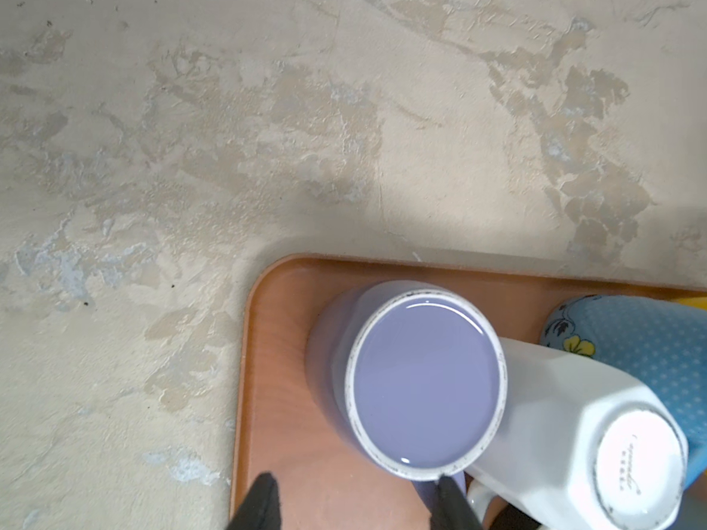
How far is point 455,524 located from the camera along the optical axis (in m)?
0.07

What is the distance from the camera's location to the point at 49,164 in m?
0.23

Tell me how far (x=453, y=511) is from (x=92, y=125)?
256 millimetres

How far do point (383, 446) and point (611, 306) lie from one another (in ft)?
0.57

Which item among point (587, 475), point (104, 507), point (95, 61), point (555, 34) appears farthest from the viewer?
point (555, 34)

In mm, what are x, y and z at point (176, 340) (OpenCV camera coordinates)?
(-99, 40, 231)

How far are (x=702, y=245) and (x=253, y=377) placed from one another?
1.204 ft

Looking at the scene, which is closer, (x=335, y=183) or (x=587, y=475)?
(x=587, y=475)

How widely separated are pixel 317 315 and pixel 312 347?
2.8cm

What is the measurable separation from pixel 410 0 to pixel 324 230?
16.7 centimetres

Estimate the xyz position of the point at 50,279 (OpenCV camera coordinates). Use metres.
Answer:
(-0.161, 0.007, 0.221)

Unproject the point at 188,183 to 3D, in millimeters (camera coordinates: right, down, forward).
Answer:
(-96, -45, 241)

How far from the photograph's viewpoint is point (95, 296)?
0.23m

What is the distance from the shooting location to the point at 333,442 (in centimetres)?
24.1

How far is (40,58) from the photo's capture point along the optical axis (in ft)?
0.76

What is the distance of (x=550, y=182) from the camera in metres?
0.29

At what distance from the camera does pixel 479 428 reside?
0.17m

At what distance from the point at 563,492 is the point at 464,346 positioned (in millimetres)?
64

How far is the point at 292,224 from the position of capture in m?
0.25

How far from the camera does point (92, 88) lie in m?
0.23

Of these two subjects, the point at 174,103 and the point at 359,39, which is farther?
the point at 359,39

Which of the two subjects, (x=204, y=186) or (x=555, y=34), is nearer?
(x=204, y=186)

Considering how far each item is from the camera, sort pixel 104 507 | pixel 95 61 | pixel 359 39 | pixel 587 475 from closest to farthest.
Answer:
pixel 587 475 < pixel 104 507 < pixel 95 61 < pixel 359 39
